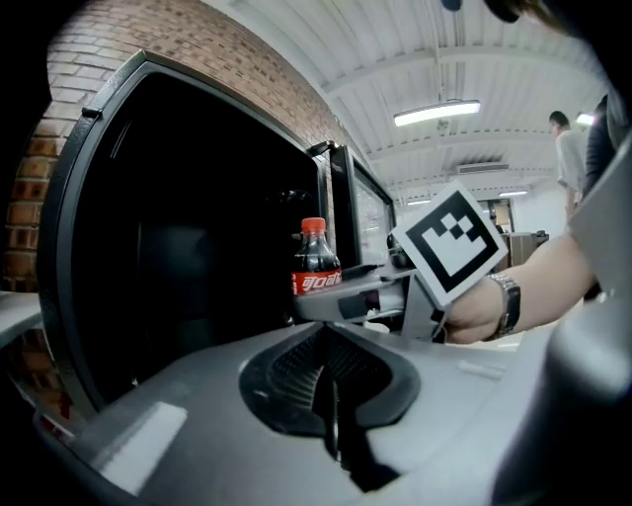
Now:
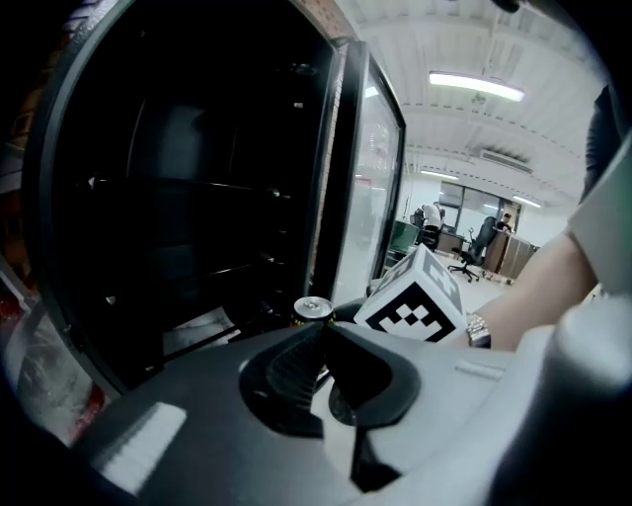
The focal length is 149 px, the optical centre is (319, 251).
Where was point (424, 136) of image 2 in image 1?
[402, 173]
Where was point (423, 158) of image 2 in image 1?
[406, 192]
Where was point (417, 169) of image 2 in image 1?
[403, 202]
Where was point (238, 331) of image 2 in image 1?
hidden
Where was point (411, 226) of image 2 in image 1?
hidden
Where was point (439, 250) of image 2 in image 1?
hidden
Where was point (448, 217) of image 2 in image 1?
hidden
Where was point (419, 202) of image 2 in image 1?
hidden
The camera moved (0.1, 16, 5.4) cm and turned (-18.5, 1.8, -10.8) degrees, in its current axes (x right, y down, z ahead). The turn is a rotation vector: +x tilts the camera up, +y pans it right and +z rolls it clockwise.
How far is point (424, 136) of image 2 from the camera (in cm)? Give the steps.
Same point in image 1: (402, 173)
Lens distortion: too large to triangulate
Depth by eye ≈ 257.2 cm
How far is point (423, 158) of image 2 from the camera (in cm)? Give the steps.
Same point in image 1: (406, 192)
Lens distortion: too large to triangulate
Depth by eye ≈ 342.4 cm
